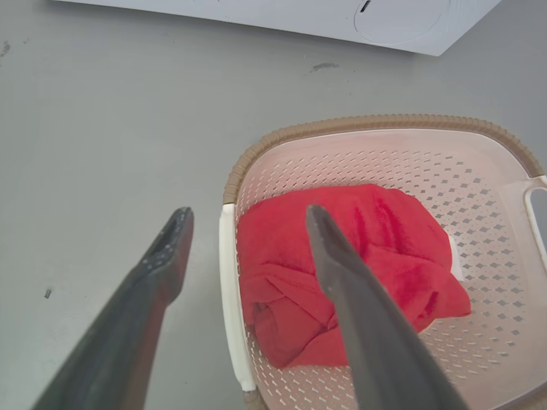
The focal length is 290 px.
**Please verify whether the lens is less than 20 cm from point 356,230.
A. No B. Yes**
A

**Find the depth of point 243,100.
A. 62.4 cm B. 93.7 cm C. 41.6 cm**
C

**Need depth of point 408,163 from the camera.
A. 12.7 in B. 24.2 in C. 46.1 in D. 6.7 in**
A

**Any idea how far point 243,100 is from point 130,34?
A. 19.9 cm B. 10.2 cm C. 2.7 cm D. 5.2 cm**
A

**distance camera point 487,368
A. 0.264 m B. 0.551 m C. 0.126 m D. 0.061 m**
A

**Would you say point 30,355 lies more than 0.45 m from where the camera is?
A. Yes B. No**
B

